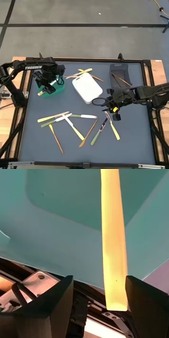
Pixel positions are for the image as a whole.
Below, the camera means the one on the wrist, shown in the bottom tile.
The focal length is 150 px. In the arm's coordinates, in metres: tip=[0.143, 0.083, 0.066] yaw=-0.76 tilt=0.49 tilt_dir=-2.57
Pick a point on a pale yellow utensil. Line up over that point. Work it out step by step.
Pale yellow utensil: at (113, 239)
Spot straight below the gripper: (100, 268)
Offset right in the image ≈ 0.008 m
Offset up in the image ≈ 0.021 m
Image right, in the arm's axes = (cos(yaw), sin(yaw)) = (cos(-0.76), sin(-0.76)) = (0.725, -0.689)
Image up, in the arm's axes = (-sin(yaw), cos(yaw)) = (0.689, 0.725)
Move = offset right × image right + offset up × image up = 0.008 × (0.725, -0.689) + 0.021 × (0.689, 0.725) = (0.020, 0.010) m
Target = tip + move = (0.143, 0.083) + (0.020, 0.010) = (0.163, 0.093) m
Distance to move = √(0.020² + 0.010²) = 0.022 m
Lined up already (within 0.02 m)? 0.022 ≥ 0.02, so no
